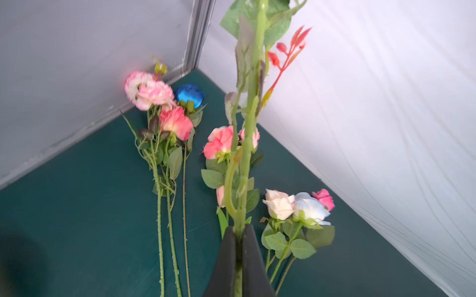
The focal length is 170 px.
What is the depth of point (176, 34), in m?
0.386
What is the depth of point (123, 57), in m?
0.314
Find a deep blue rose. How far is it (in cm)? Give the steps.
Location: (190, 95)
Endpoints: (186, 102), (193, 84)
Span in the image = √((193 - 186)² + (102 - 84)²) = 19 px
True span ≈ 4.6 cm
Depth = focal length · true span / span in the image = 170 · 4.6 / 19 = 41.2 cm
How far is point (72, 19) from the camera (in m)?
0.220
